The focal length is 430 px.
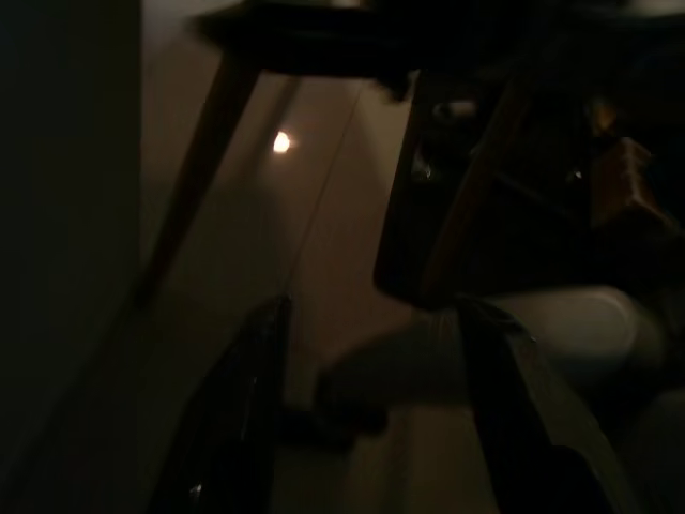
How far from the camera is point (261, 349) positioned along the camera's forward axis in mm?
82

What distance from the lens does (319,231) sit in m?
1.036

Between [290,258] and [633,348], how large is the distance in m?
0.738

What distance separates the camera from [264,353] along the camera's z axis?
8.1 centimetres

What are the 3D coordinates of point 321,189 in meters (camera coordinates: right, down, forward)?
(-0.059, -0.179, 1.087)

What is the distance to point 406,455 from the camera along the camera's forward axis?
0.864 meters

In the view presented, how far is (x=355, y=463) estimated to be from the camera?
0.830m

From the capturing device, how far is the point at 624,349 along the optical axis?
0.347 meters

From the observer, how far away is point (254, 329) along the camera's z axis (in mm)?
89

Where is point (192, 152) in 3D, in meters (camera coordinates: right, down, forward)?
(-0.179, -0.125, 0.497)

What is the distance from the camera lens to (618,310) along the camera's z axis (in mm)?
360

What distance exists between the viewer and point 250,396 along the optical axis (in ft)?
0.242

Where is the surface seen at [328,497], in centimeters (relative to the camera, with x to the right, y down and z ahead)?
(-3.1, 43.8, 78.4)
